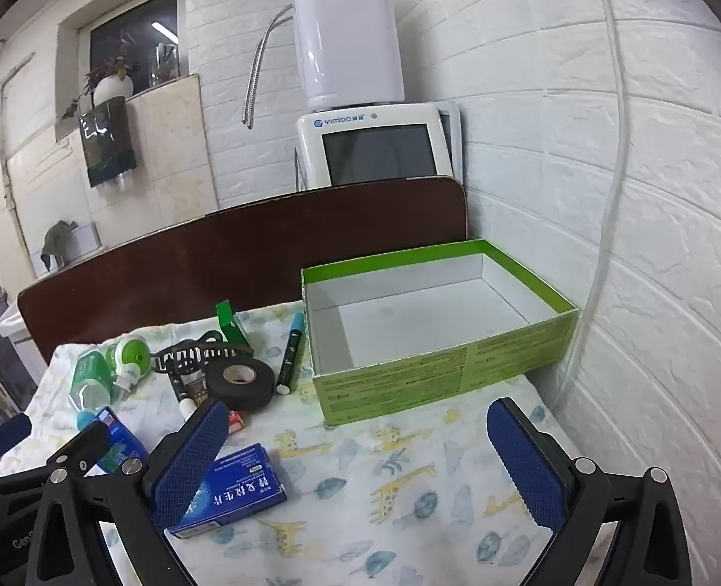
closest between the spot at (x=544, y=494) and the spot at (x=497, y=531) = the spot at (x=544, y=494)
measured depth of the spot at (x=236, y=523) = 0.18 m
lens-to-spot at (x=166, y=485) distance = 0.06 m
the spot at (x=345, y=338) depth from viewpoint = 0.38 m
